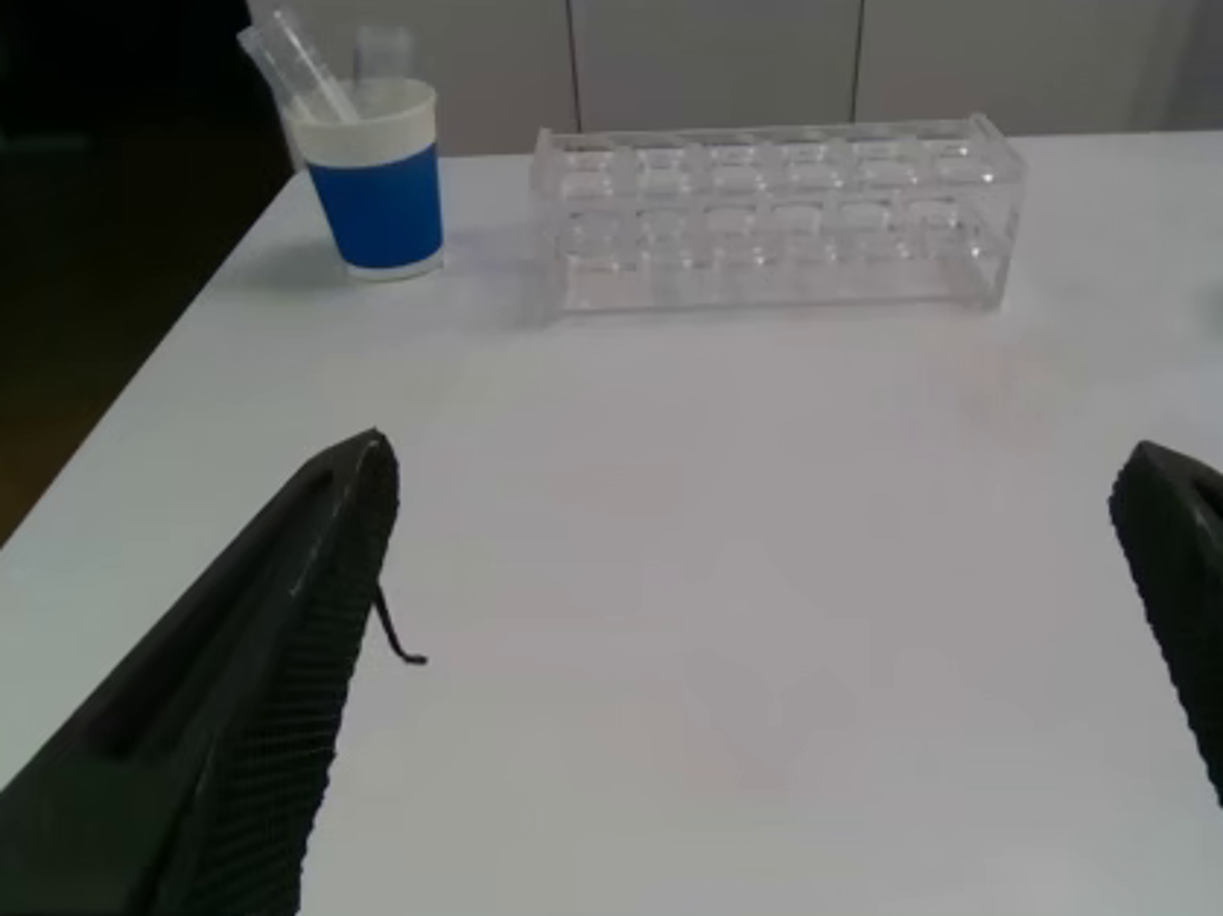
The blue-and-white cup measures 2.4 in across.
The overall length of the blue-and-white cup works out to 4.1 in.
